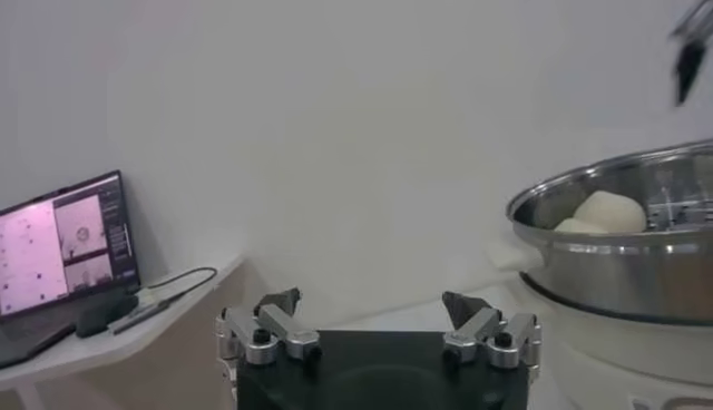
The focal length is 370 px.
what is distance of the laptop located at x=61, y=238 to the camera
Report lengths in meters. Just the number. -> 0.801
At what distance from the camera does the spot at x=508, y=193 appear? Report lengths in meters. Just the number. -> 0.691
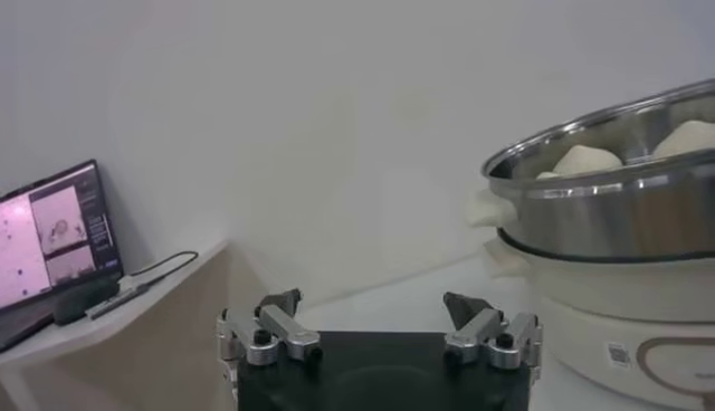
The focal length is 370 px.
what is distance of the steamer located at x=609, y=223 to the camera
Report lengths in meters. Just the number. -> 0.280
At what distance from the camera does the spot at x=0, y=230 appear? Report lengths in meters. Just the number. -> 0.805
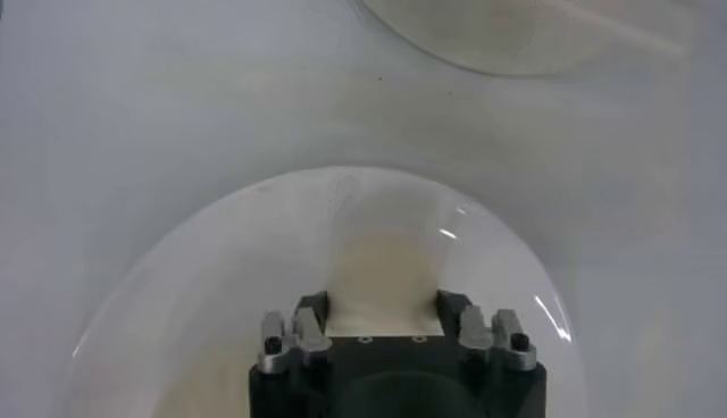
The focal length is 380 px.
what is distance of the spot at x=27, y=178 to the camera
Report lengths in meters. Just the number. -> 0.205
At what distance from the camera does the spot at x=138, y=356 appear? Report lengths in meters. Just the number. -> 0.202
